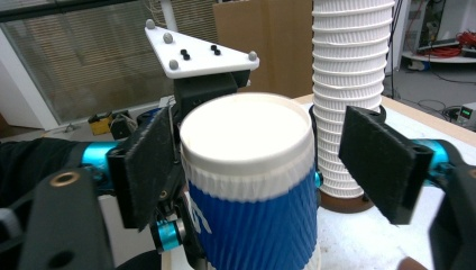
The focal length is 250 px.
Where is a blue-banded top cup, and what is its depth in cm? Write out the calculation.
Location: (247, 137)
Endpoints: (188, 184), (313, 179)
Size in pixels = √((313 - 188)² + (184 - 179)²) = 125 px
Real size ≈ 4.7 cm
Distance from the camera = focal length × real size / size in pixels = 250 × 4.7 / 125 = 9.4 cm
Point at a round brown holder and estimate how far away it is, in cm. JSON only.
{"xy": [357, 205], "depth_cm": 32.5}
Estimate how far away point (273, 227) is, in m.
0.085
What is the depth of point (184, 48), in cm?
16.4
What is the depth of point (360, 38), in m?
0.240
